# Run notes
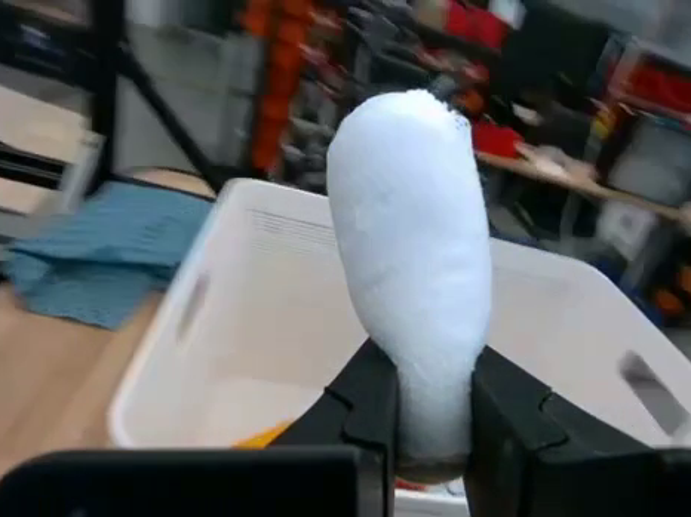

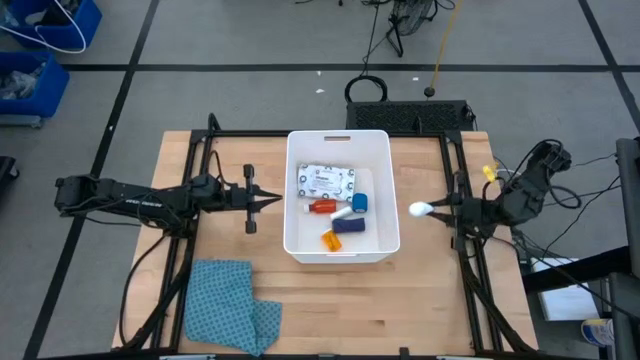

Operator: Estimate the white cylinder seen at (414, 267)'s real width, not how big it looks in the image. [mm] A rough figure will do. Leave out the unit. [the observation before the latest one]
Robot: 28
